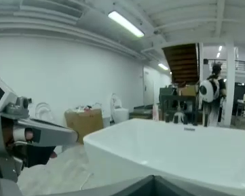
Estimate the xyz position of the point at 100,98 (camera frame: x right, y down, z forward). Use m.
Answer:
(-0.728, 0.013, 3.623)

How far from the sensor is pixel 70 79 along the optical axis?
9.635ft

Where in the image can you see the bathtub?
(209, 151)

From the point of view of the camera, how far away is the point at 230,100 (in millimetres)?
1990

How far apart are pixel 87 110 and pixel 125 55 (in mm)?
3044

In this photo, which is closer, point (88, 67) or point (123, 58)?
point (88, 67)

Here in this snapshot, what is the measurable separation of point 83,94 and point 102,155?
2760 mm

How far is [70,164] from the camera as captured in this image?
1.393 meters

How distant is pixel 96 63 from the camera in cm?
355.7

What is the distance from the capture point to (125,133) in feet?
3.513

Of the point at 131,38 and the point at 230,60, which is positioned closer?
the point at 230,60

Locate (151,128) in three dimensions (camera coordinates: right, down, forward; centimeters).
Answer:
(30.8, 32.8, 104.7)

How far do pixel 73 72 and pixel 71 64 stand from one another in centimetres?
23.1

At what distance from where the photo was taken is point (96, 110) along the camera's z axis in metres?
2.509

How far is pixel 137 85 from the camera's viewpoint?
5.141 meters

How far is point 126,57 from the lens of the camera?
4593mm

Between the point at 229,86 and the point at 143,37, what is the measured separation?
3.331 metres
